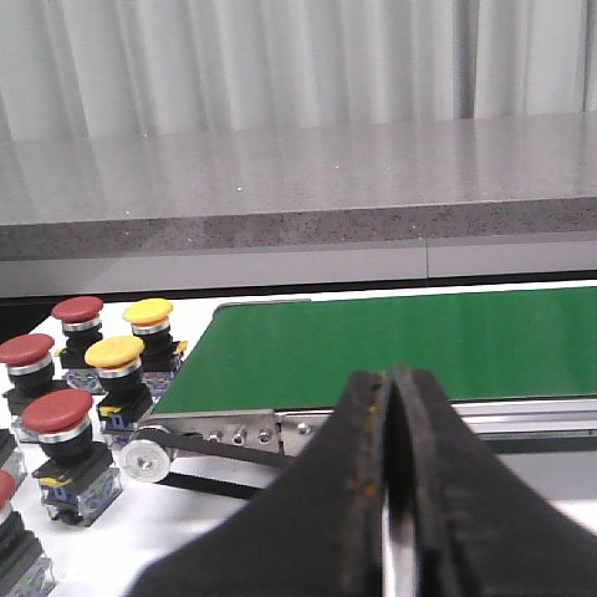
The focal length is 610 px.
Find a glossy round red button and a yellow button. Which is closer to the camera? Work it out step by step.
Glossy round red button: pixel (78, 310), depth ≈ 49.2 cm
Yellow button: pixel (111, 353), depth ≈ 42.0 cm
Depths: 42.0 < 49.2
Closer to the camera: yellow button
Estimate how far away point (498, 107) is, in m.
1.210
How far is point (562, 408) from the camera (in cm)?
34.8
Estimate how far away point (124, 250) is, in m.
0.674
